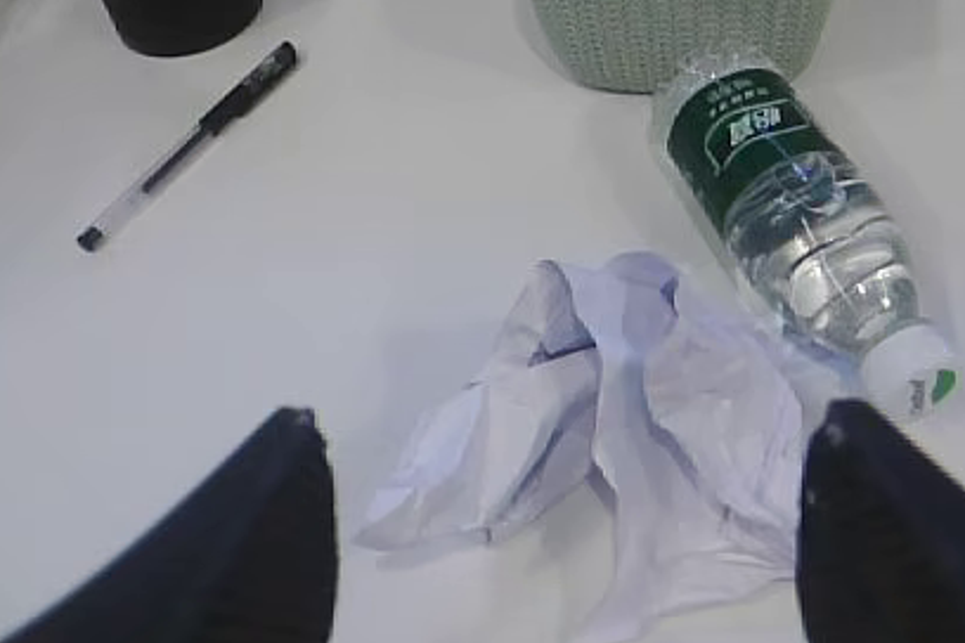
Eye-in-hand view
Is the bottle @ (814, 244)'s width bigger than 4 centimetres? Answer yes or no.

Yes

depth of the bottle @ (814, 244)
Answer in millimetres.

Around 424 millimetres

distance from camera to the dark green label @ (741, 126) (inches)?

Around 18.0 inches

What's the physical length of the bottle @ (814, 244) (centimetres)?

Around 16.8 centimetres

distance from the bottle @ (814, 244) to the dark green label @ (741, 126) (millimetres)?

Around 60 millimetres

